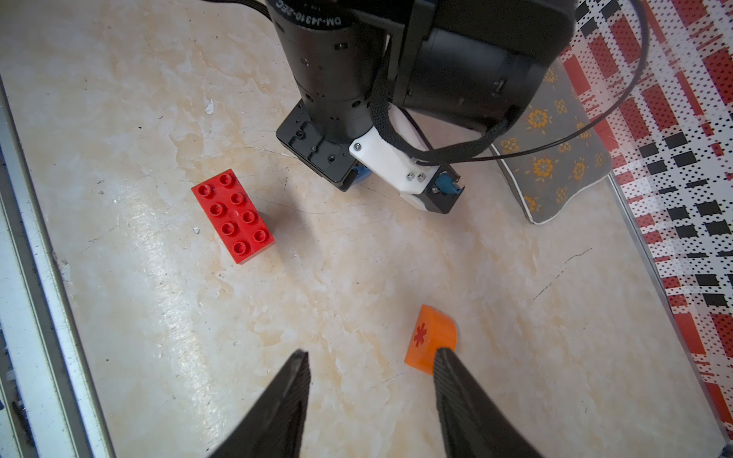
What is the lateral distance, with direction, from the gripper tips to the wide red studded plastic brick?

left: 0.109 meters

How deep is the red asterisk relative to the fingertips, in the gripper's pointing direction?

0.148 meters

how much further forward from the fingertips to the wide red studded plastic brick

0.119 meters

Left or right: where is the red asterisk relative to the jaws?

right

